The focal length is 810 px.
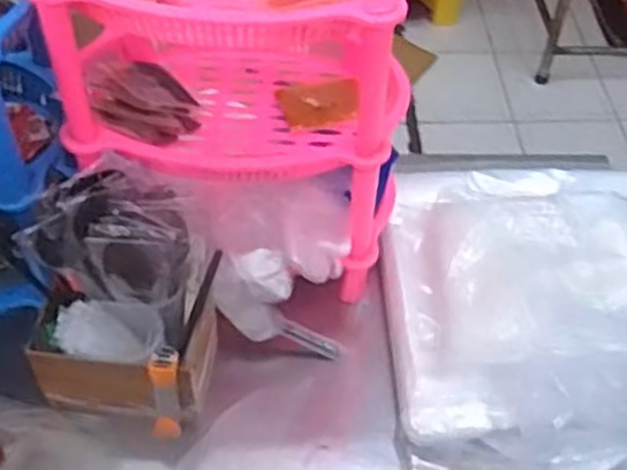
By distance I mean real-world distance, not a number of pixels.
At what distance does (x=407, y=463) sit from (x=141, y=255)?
0.286 metres

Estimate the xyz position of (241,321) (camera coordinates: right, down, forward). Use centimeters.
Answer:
(-6.0, 7.3, 72.2)

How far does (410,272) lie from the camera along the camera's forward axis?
769 mm

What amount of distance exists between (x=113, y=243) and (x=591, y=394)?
40.3cm

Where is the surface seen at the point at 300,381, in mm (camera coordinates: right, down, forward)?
(-10, 134, 778)

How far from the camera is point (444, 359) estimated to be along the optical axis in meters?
0.710

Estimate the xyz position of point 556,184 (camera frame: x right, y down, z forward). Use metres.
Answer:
(0.260, -0.054, 0.842)

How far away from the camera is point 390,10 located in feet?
1.740

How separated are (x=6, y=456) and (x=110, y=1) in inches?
14.60

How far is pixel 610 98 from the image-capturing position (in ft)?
7.154

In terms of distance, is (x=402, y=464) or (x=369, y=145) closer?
(x=369, y=145)

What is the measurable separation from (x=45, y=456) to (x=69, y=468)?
0.021 meters

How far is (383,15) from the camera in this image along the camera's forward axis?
532 mm

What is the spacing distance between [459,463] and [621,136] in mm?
1701

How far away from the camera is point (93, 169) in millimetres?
644

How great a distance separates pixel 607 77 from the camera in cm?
218.6

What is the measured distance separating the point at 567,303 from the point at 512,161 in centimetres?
23.2

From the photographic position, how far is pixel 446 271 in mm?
749

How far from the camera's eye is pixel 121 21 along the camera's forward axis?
0.554m
